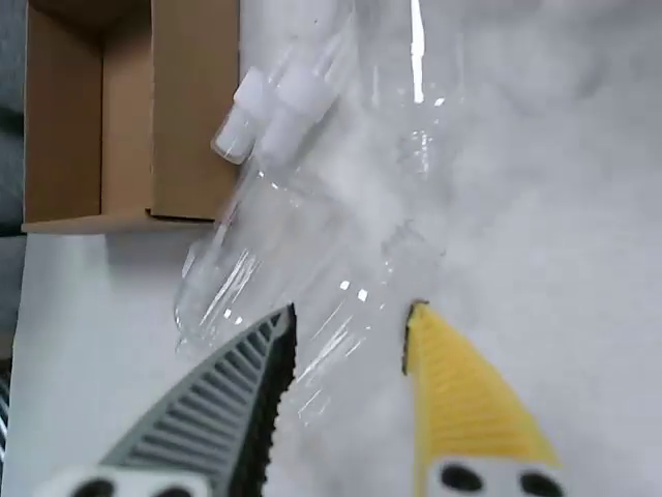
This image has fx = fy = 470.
<question>What's the range from the camera to pixel x=102, y=400 (mm)? Tell me briefly.</question>
<answer>The distance from the camera to pixel x=102, y=400 is 366 millimetres.</answer>
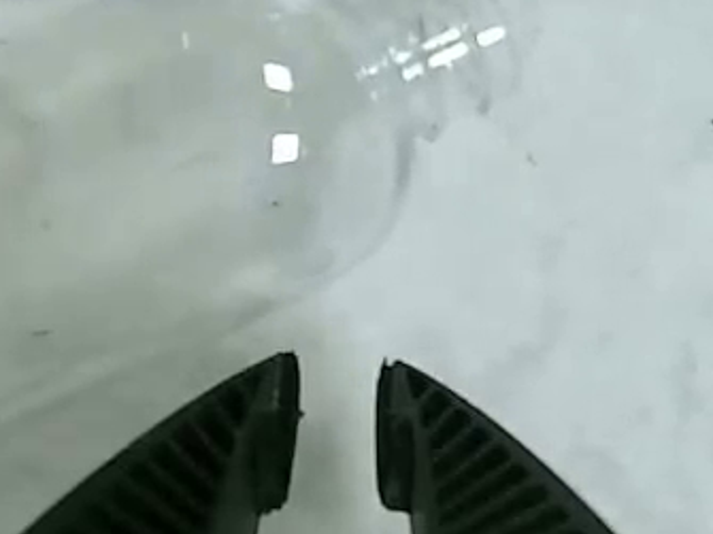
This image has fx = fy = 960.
<question>What's the range from the camera to pixel x=333, y=301 (mm)? Tell me briefly.</question>
<answer>The distance from the camera to pixel x=333, y=301 is 143 millimetres.</answer>
